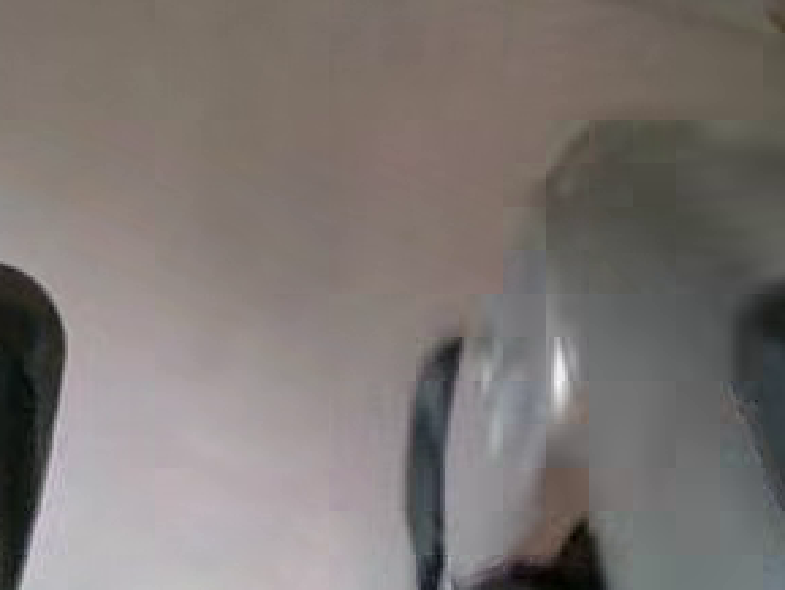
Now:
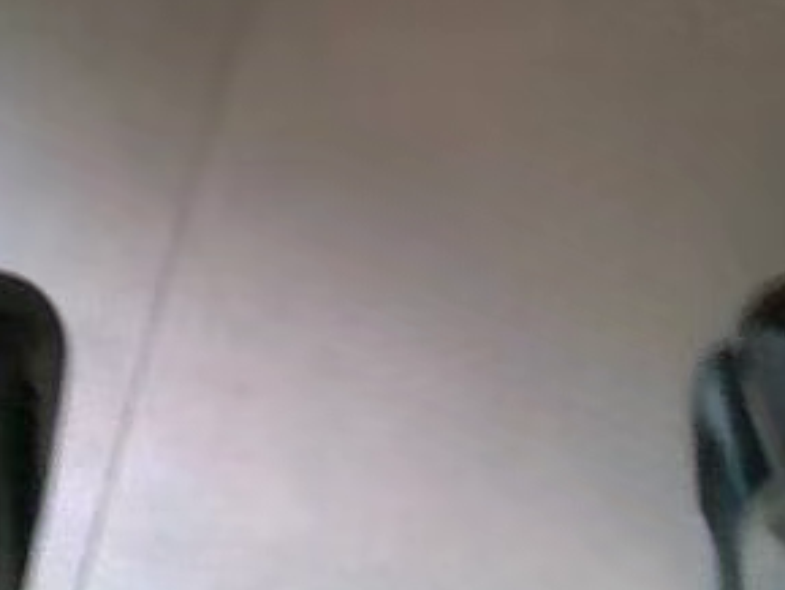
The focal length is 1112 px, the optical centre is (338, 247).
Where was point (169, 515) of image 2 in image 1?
out of view
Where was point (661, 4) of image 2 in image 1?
out of view
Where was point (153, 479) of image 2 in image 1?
out of view
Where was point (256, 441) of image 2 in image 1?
out of view
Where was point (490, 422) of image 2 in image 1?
out of view
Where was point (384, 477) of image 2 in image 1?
out of view
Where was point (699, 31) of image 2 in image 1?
out of view
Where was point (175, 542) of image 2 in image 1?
out of view
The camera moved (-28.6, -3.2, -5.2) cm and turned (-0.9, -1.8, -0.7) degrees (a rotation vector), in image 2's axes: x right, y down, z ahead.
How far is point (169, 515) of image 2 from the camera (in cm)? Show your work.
Match in image 1: out of view, so can't triangulate
Depth by eye ≈ 67.1 cm
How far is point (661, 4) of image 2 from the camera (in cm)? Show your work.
Match in image 1: out of view, so can't triangulate
Depth by eye ≈ 61.1 cm
